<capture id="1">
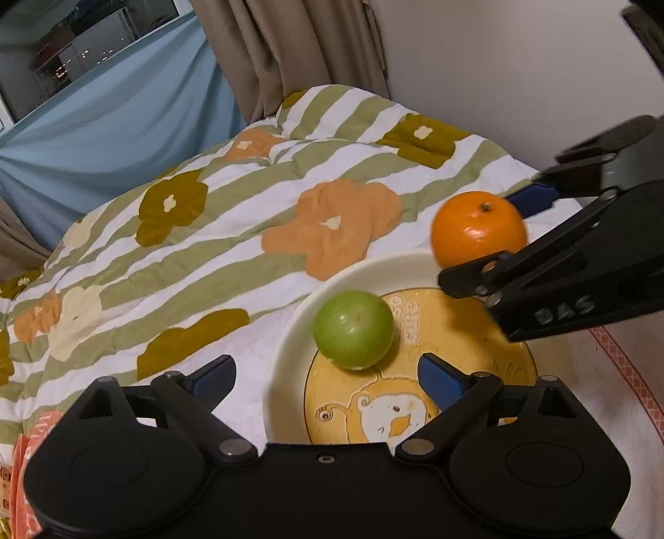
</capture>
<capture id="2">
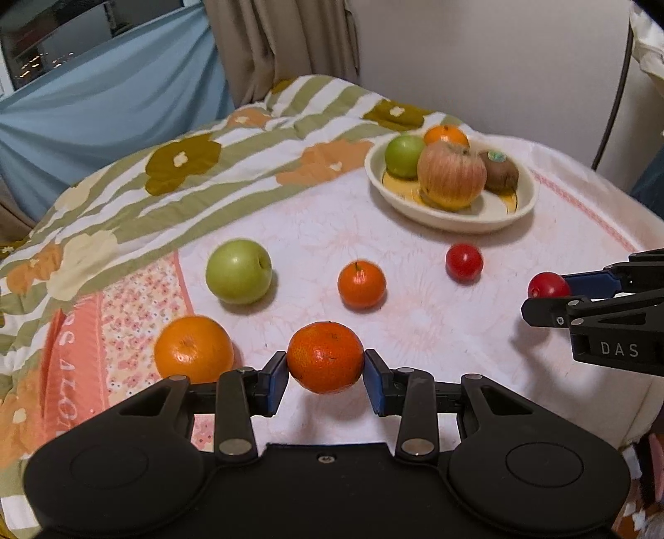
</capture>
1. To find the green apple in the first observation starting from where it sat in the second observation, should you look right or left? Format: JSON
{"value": "right"}
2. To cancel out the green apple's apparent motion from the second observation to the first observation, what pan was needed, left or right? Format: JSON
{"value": "right"}
